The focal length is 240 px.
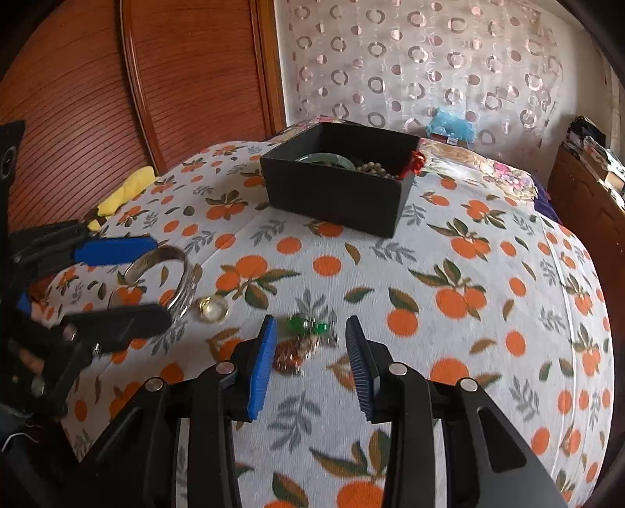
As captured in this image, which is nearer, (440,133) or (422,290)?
(422,290)

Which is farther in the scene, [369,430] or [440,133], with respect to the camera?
[440,133]

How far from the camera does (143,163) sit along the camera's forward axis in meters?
0.698

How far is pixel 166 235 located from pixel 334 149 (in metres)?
0.226

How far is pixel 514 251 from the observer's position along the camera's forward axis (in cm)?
17.7

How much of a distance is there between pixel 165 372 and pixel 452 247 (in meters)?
0.248

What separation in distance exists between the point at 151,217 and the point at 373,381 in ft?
1.035

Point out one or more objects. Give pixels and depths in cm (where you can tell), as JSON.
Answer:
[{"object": "jade bangle", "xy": [326, 160]}, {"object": "black box", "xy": [336, 178], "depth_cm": 18.0}]

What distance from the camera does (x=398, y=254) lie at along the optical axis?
0.187m

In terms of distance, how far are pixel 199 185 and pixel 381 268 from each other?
27.1cm

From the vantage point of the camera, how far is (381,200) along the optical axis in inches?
6.86

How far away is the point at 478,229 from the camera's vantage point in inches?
7.92

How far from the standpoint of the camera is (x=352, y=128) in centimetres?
25.7

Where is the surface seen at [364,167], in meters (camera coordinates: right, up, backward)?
(0.056, 0.101, -0.235)

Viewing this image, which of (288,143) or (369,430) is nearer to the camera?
(369,430)

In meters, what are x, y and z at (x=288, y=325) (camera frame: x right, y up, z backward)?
(-0.015, -0.040, -0.153)

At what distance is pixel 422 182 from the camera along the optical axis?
0.261 m

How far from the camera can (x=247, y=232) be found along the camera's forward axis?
0.720 feet
